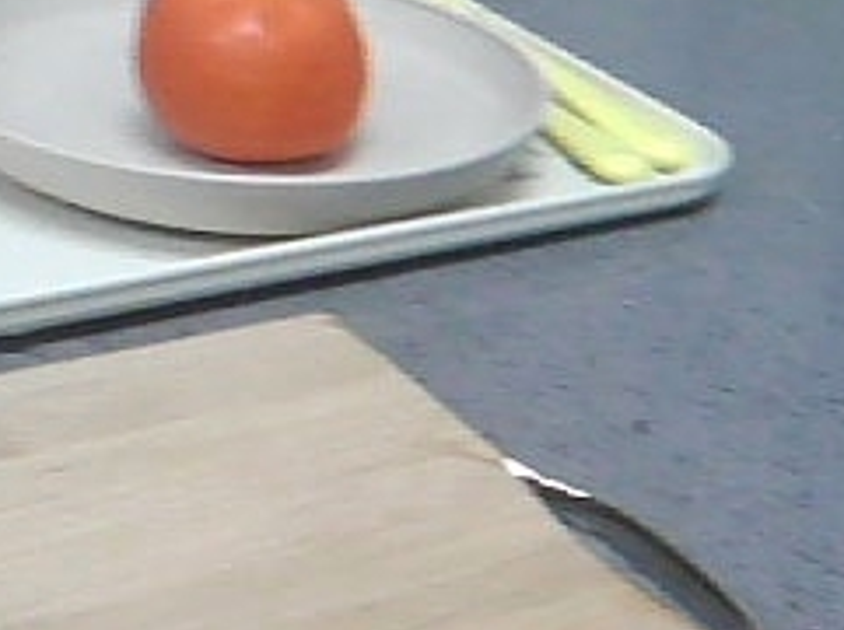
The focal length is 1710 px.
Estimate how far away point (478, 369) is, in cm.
46.1
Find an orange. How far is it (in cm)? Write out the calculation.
Location: (246, 43)
Edge pixels: (138, 57), (365, 57)
Size in the image = 365 - 138 = 227 px
Actual size ~ 6.8 cm
Depth = focal length * actual size / size in the image = 1710 * 6.8 / 227 = 51.2 cm
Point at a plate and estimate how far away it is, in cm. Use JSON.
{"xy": [22, 61], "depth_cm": 58.8}
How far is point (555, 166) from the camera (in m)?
0.582
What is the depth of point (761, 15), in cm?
77.0
